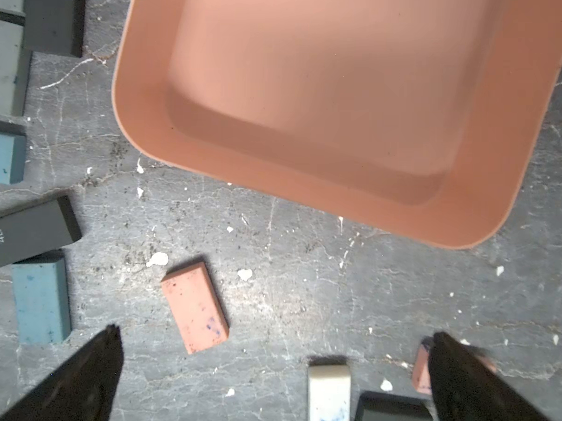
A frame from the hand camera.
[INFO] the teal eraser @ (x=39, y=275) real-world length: 2 in
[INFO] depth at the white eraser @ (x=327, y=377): 7 in
